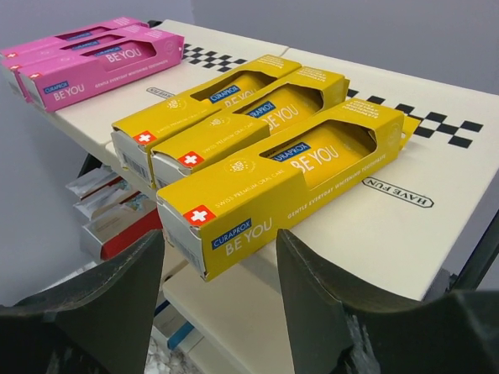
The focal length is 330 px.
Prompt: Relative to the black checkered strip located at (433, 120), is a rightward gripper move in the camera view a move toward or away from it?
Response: toward

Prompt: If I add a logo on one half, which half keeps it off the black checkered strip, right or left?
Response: left

